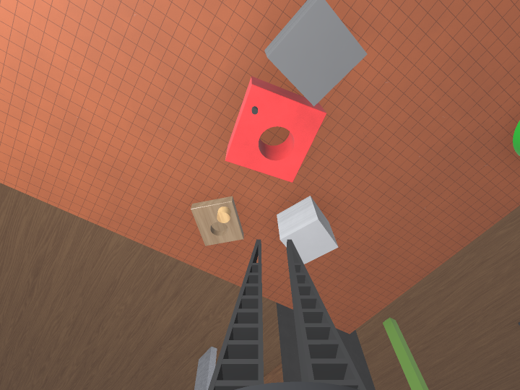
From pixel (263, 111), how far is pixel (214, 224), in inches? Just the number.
7.2
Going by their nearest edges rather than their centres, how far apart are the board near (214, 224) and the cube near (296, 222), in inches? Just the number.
2.0
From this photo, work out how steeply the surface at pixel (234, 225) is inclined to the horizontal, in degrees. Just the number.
1
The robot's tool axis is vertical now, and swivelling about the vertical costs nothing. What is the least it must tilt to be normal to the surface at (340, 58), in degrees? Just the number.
0
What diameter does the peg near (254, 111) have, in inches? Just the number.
0.2
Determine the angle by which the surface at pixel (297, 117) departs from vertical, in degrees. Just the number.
90
